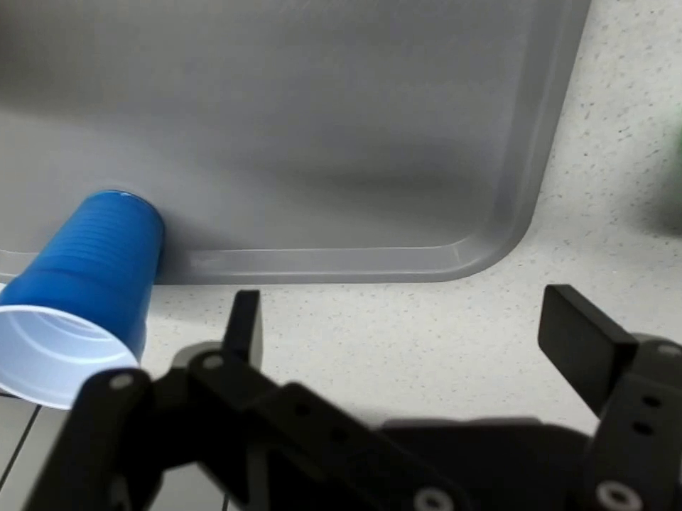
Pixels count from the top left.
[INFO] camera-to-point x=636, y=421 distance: 8.8 cm
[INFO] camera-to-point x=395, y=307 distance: 41.5 cm
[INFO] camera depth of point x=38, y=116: 29.8 cm
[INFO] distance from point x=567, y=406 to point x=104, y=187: 44.6 cm
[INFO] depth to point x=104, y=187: 33.4 cm
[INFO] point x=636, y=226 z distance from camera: 35.7 cm
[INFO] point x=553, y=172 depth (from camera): 32.9 cm
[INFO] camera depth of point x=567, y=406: 50.4 cm
